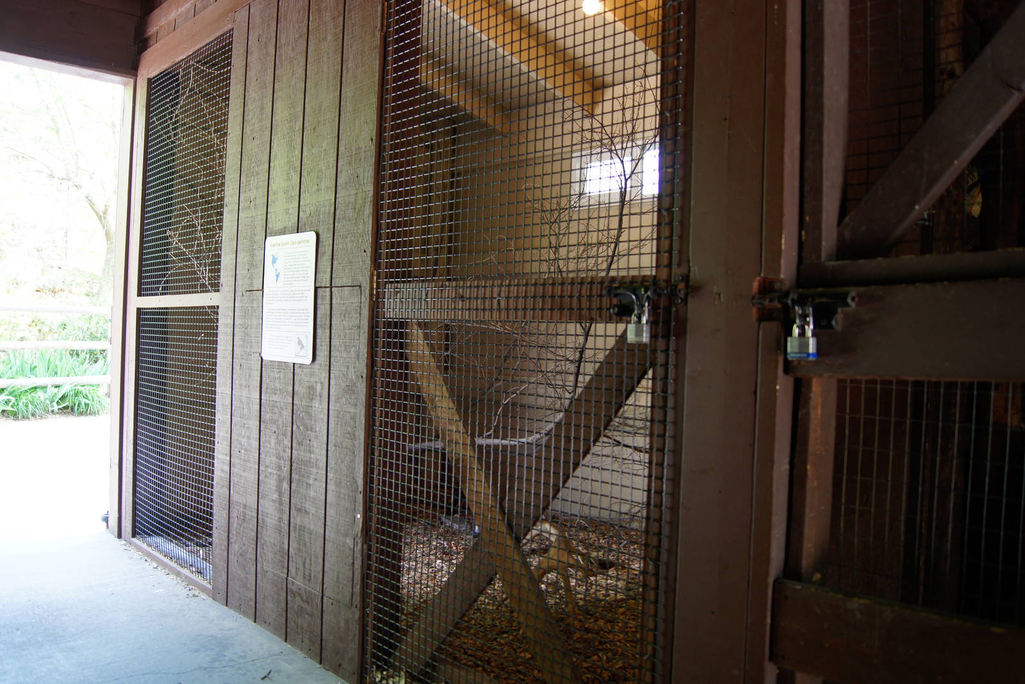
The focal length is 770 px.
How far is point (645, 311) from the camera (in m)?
1.355
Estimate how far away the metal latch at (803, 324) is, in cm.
116.6
